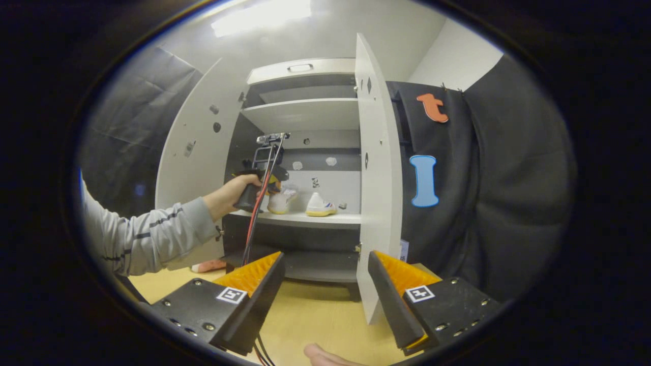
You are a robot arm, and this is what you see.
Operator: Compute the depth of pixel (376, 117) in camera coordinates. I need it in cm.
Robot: Approximately 25.6 centimetres.
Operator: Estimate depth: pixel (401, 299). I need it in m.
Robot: Around 0.065 metres.
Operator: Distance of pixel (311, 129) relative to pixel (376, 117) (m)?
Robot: My estimate is 0.588 metres.
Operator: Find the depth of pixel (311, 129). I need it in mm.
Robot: Somewhere near 786 millimetres.
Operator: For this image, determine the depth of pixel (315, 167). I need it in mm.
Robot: 773 millimetres, roughly.
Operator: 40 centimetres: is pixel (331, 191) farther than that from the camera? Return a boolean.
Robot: true
